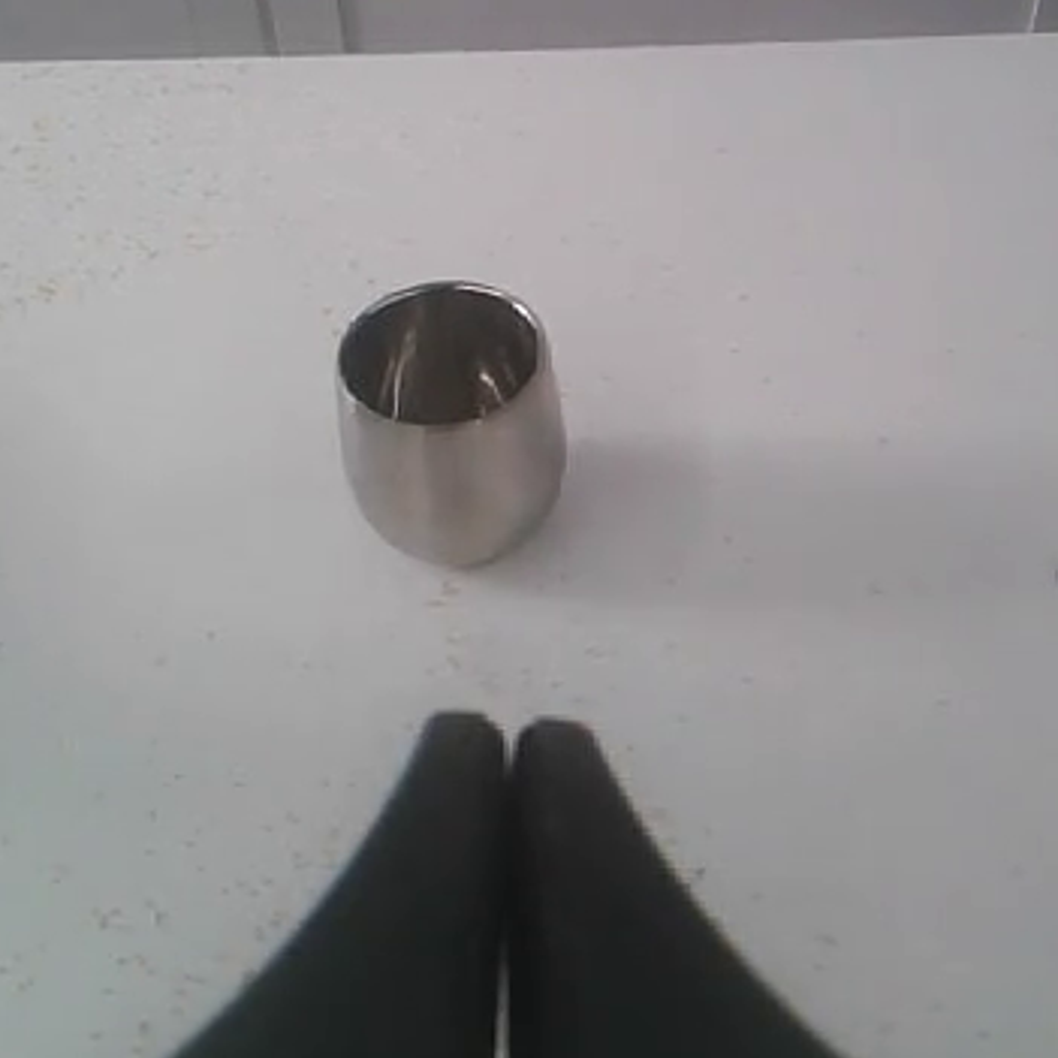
(1) Looking at the picture, what's the actual width of the smooth round steel cup located at (447, 393)?
A: 49 mm
B: 70 mm
Solution: B: 70 mm
